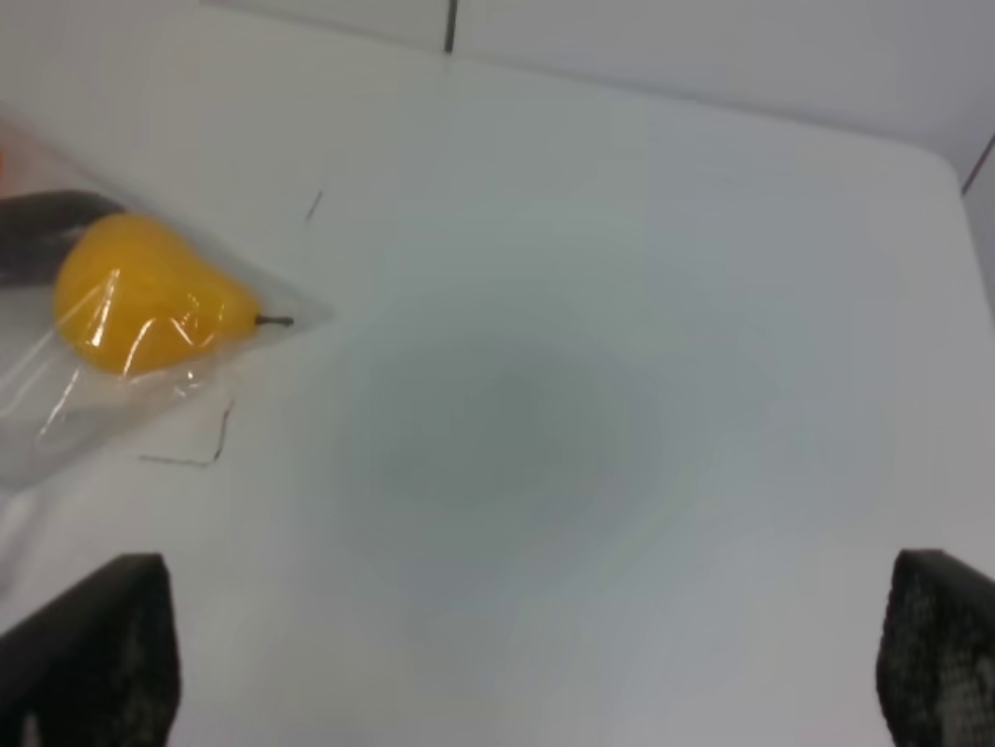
### Which side of the fingers is the pear on, and how far over?
(A) right 173 mm
(B) left 173 mm
B

### How much farther forward along the gripper's axis is the pear than the fingertips?
(A) 354 mm
(B) 899 mm
(C) 564 mm
(D) 1434 mm
A

